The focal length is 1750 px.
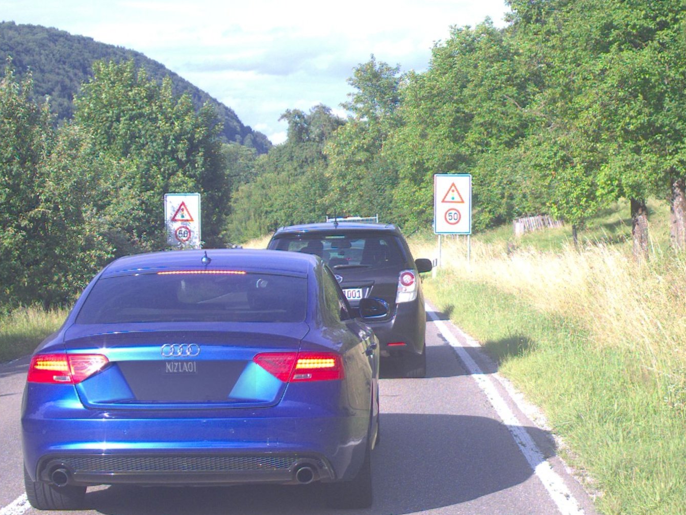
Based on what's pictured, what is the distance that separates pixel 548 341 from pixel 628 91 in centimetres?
1142

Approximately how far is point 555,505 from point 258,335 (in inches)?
86.4

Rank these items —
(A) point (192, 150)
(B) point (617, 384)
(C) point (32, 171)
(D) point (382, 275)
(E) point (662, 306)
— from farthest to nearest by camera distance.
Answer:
(A) point (192, 150) > (C) point (32, 171) > (E) point (662, 306) > (D) point (382, 275) > (B) point (617, 384)

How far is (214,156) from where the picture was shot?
67.9 m

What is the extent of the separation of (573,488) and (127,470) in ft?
10.1

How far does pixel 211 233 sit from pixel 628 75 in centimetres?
3249

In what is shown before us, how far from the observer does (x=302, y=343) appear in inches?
333

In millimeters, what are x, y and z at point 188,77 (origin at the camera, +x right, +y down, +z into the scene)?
(-6036, -7004, 68613)

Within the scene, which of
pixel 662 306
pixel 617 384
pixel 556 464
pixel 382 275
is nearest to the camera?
pixel 556 464

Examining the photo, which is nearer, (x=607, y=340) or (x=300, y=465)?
(x=300, y=465)

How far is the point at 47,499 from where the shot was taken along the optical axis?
897 centimetres

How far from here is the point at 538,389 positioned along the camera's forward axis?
1606cm

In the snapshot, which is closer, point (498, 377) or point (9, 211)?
point (498, 377)

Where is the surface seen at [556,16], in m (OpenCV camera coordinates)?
(4.69, -5.26, 38.23)

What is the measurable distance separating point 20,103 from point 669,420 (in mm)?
26484

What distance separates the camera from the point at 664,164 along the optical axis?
1239 inches

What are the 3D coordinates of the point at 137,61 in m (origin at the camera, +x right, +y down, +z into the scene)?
(-8.11, -7.69, 69.35)

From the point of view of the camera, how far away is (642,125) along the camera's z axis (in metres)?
32.5

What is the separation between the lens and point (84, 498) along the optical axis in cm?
914

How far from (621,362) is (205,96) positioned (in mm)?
52847

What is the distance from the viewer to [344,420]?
27.7 feet

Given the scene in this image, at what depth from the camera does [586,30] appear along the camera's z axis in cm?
3322
